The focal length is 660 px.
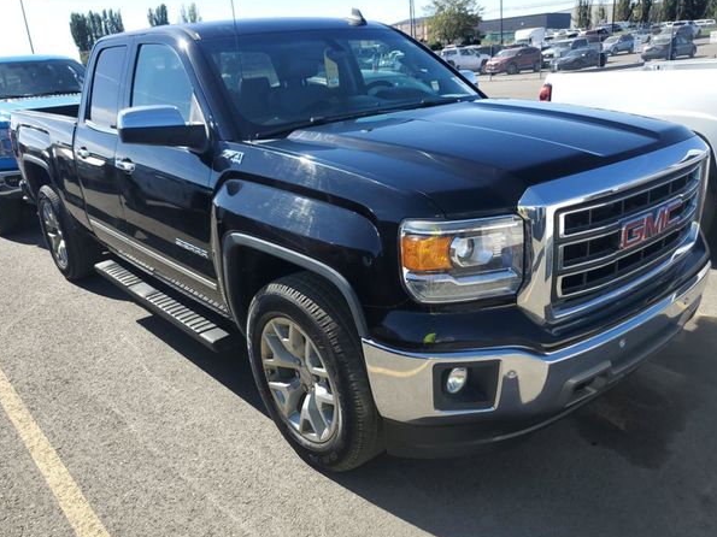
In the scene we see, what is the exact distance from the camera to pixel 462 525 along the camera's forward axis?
8.63ft

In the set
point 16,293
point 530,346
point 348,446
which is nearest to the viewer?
point 530,346

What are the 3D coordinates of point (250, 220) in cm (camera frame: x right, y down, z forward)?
(-47, -20, 286)

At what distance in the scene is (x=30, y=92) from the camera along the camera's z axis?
335 inches

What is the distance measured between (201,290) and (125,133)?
3.10 feet

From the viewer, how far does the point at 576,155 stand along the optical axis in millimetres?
2517

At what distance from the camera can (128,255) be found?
14.6 feet

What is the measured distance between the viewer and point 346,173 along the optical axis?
2.48m

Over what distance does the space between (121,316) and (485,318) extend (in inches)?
139

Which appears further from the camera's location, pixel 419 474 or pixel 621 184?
pixel 419 474

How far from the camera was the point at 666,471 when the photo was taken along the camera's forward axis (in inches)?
112

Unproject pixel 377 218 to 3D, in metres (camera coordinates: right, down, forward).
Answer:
(0.07, -0.17, 2.32)

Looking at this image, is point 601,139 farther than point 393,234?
Yes

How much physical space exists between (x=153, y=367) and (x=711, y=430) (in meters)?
3.10

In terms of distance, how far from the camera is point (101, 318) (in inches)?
197

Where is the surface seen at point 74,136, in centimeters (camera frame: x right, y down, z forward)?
(-204, -95, 478)

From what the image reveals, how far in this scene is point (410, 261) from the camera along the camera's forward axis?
90.1 inches

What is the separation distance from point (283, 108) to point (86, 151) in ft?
6.29

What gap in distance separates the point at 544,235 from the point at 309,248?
0.87 meters

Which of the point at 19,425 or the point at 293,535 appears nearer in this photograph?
the point at 293,535

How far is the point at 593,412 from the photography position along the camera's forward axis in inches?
130

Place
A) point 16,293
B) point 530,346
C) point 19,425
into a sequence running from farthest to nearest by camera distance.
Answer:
point 16,293 > point 19,425 > point 530,346

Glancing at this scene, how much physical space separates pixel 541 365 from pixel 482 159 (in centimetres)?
79
